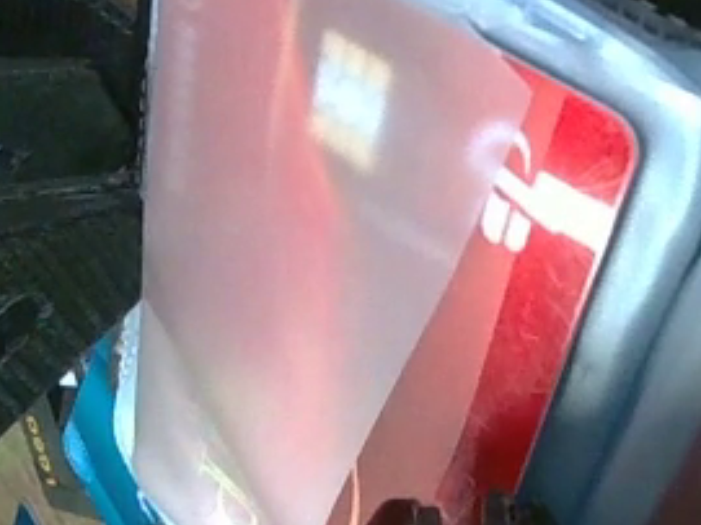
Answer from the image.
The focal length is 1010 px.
Please verify whether the lens is less than 160 mm from the spot at pixel (314, 363). Write 1 for yes and 0 for no.
1
Please verify whether the lens is less than 39 mm from the spot at pixel (490, 508). Write 1 for yes and 0 for no.
0
Please verify whether the lens is less than 92 mm from the spot at pixel (275, 484). Write 1 for yes and 0 for no.
0
Please verify whether the lens is less than 40 mm from the spot at pixel (554, 355). Write 1 for yes and 0 for no.
0
Please verify whether the lens is less than 45 mm from the spot at pixel (441, 391). Write 1 for yes and 0 for no.
0
Please verify whether the lens is less than 40 mm from the spot at pixel (653, 324). Write 1 for yes and 0 for no.
0
the camera and the spot at pixel (360, 24) more than 170 mm apart? Write 1 for yes and 0 for no.
0
